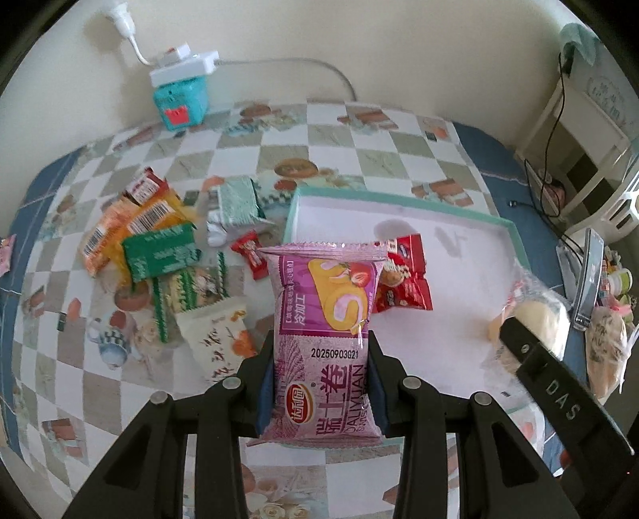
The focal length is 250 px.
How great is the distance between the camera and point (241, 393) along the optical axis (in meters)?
0.07

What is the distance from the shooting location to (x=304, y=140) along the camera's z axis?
312 mm

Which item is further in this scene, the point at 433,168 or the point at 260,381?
the point at 433,168

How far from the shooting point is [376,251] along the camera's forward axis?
114 millimetres

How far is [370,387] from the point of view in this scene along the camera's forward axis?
8.9 cm

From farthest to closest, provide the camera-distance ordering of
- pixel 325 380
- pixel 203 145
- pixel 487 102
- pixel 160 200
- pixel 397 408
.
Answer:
pixel 487 102 > pixel 203 145 > pixel 160 200 > pixel 325 380 > pixel 397 408

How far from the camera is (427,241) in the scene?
254 millimetres

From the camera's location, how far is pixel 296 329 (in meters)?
0.09

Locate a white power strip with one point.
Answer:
(185, 68)

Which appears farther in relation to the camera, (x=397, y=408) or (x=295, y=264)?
(x=295, y=264)

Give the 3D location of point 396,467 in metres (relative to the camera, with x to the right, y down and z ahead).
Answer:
(0.069, 0.171, 0.160)

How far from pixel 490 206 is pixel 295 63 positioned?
39.2cm

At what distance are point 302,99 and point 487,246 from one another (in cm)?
38.2

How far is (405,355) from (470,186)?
11.00 inches

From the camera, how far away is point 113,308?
7.65 inches

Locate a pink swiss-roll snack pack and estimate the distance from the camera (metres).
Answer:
(325, 319), 0.095 metres

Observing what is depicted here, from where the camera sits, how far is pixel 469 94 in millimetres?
331

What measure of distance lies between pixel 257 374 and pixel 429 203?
24.8 centimetres

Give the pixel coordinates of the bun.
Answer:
(538,319)

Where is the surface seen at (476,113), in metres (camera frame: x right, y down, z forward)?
(0.350, -0.356, 0.371)
